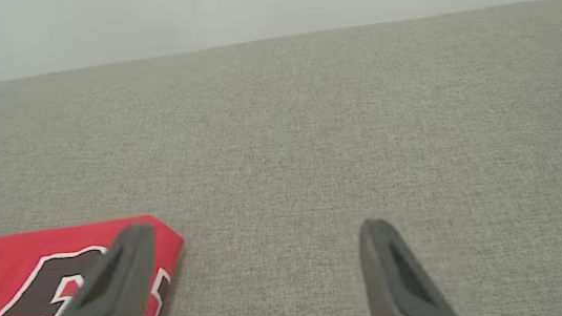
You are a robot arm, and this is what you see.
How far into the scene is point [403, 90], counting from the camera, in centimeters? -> Around 33.0 centimeters.
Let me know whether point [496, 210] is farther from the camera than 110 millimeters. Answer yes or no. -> yes
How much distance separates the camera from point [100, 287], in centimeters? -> 8.7 centimeters from the camera.
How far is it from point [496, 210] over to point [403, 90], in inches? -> ~4.7 inches
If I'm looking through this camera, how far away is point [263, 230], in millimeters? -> Close to 242 millimeters.
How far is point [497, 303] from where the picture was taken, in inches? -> Depth: 7.7 inches.
